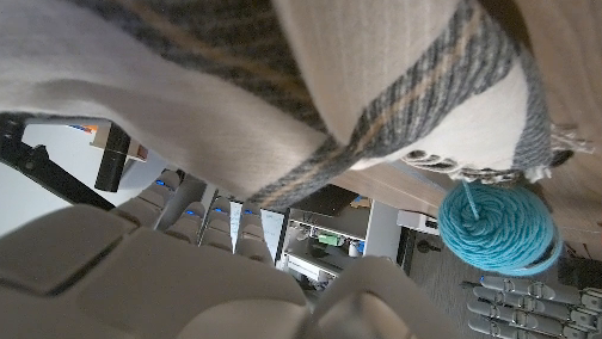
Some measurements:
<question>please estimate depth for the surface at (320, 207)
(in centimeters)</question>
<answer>87.9</answer>
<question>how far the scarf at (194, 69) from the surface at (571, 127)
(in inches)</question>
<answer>9.9</answer>
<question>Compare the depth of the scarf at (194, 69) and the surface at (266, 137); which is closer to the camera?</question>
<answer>scarf at (194, 69)</answer>
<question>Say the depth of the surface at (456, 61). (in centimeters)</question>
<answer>9.7</answer>
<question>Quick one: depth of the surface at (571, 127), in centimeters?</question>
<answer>20.7</answer>
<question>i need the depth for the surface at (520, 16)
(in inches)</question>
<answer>4.9</answer>
